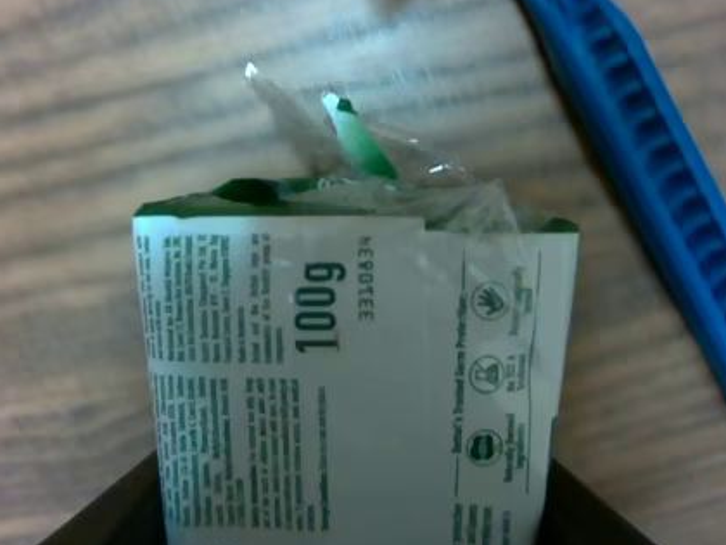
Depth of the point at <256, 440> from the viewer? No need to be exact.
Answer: 7 centimeters from the camera.
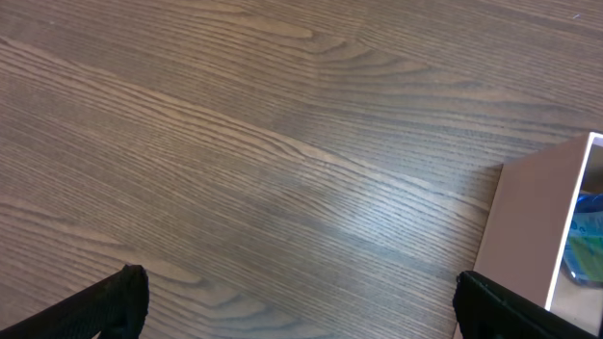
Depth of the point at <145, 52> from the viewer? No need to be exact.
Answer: 36 centimeters from the camera.
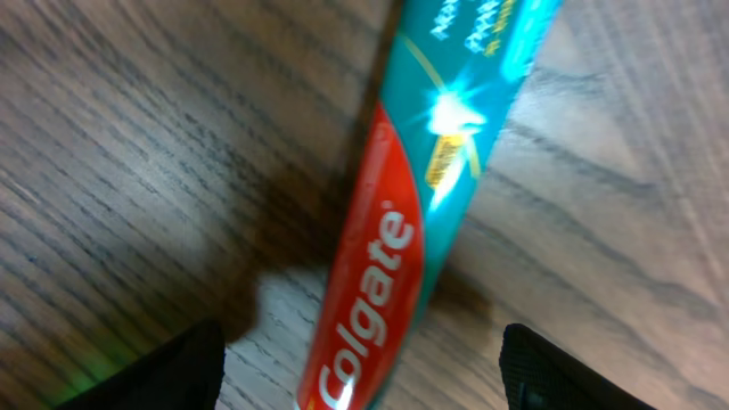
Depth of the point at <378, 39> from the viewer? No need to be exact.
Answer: 8 centimeters from the camera.
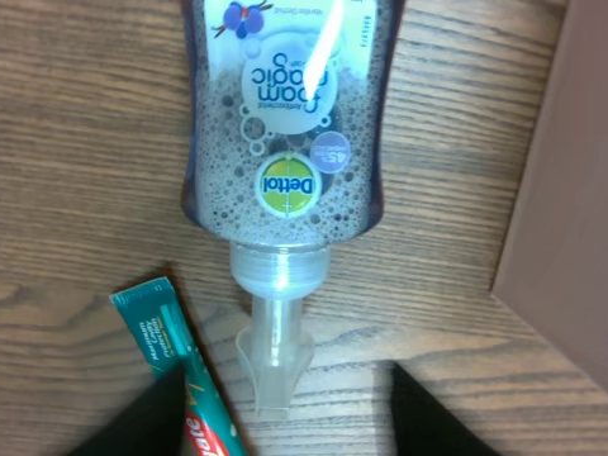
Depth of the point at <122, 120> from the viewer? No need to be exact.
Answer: 18 centimeters from the camera.
